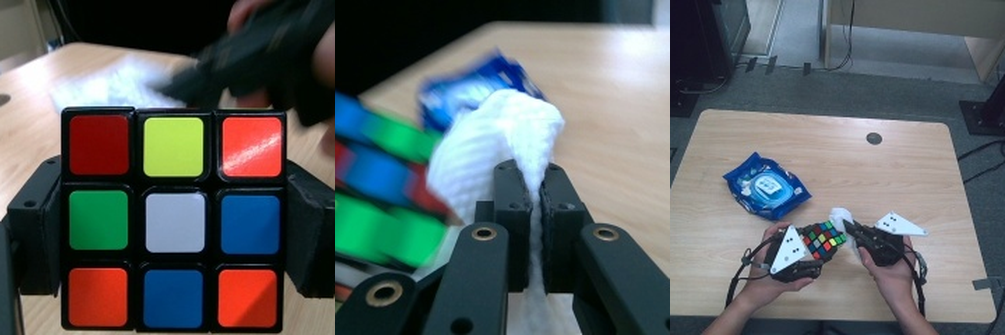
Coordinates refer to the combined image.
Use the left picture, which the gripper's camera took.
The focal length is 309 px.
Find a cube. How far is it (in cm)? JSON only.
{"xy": [173, 219], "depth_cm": 8.1}
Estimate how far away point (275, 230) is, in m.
0.08
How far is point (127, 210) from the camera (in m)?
0.08
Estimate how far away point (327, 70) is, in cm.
10.8
